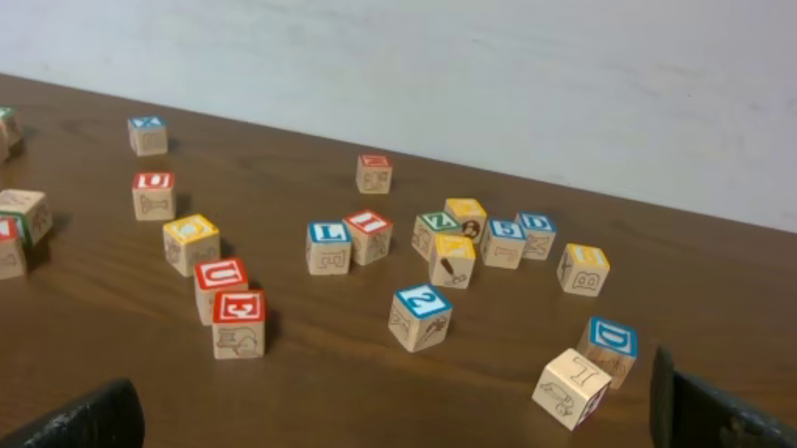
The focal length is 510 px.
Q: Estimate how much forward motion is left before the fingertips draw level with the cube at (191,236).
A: 25.6cm
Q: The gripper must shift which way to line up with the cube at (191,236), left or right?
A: left
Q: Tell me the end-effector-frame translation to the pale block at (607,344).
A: right by 13.9cm / down by 12.7cm / forward by 20.0cm
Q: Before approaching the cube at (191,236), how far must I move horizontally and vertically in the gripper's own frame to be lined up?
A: left by 14.6cm / down by 7.6cm
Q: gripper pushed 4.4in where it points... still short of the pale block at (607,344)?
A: yes
